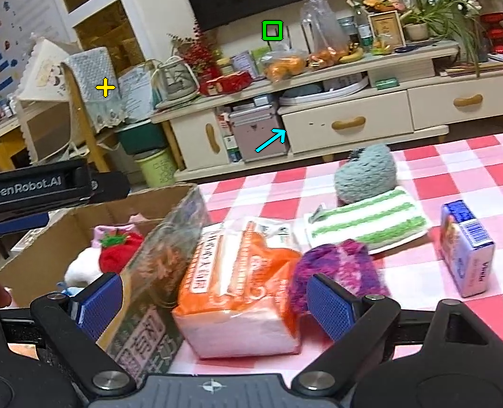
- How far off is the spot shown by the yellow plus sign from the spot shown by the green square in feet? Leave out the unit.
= 2.8
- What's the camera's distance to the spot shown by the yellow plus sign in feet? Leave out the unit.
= 5.1
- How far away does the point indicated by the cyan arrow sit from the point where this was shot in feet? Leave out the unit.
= 4.6
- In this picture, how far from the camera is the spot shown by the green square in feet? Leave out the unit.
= 4.7
